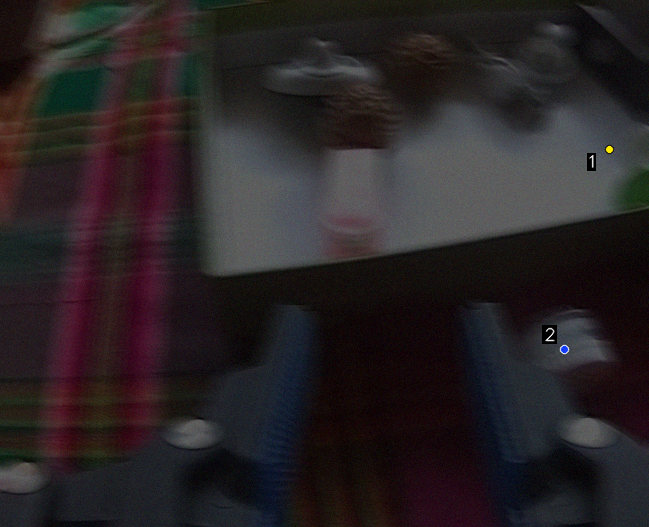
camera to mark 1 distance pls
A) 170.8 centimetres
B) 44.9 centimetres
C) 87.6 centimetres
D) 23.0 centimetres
D)
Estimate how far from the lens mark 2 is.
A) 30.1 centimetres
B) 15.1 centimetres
B)
